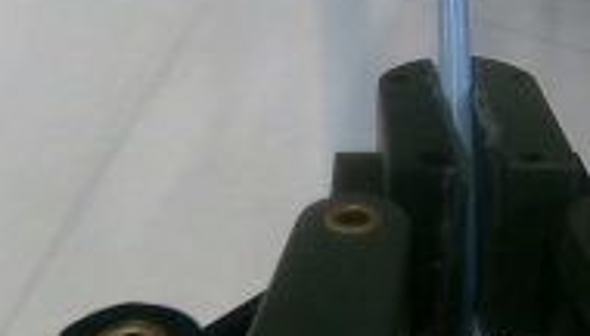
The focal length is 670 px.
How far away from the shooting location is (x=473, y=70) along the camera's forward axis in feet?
0.372

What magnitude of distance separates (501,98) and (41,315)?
143mm

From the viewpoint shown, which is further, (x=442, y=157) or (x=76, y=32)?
(x=76, y=32)

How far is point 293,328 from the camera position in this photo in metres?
0.064

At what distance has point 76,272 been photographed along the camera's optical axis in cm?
19.7

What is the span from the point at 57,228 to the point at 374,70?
10.9 centimetres

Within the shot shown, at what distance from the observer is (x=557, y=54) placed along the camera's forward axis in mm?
225

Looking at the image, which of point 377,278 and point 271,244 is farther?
point 271,244

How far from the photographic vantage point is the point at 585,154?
0.667 feet

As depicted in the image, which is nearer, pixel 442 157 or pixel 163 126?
pixel 442 157

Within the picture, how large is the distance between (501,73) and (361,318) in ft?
0.206

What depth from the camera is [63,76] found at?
0.232 metres

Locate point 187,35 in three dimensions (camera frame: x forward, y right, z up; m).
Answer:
(0.238, -0.035, 0.045)

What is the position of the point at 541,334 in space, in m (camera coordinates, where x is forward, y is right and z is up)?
(0.087, 0.033, -0.023)

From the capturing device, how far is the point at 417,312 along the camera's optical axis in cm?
8.9

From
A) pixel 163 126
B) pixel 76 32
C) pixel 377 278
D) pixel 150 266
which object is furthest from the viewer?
pixel 76 32

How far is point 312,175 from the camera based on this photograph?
0.679 feet

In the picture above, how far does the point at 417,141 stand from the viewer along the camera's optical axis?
0.092 metres

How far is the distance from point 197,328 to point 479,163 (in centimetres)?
4.7

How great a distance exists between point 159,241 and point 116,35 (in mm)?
80

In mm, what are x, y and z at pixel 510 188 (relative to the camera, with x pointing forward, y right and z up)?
(83, 28, -3)

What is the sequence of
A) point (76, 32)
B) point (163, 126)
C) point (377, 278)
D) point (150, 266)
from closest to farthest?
point (377, 278), point (150, 266), point (163, 126), point (76, 32)

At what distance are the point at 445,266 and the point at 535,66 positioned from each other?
6.17 inches
